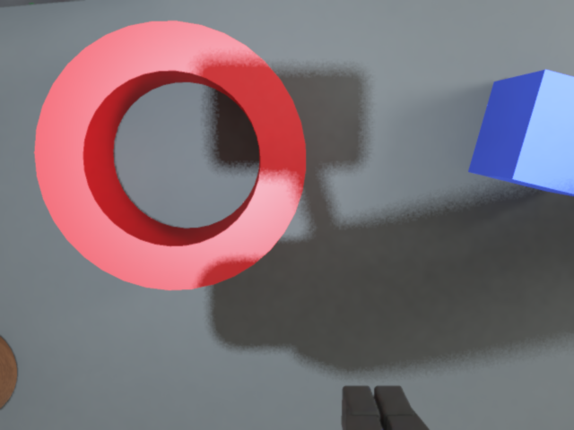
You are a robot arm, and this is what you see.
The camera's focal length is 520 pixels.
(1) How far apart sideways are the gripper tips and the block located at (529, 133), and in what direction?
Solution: 8.4cm right
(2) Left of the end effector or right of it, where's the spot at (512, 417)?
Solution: Right
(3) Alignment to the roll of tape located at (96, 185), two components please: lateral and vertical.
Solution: 11.0cm left / 5.7cm up
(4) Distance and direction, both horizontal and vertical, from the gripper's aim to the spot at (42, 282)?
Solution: 15.4cm left / 0.1cm up
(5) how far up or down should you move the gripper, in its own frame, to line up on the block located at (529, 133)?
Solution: 8.0cm up
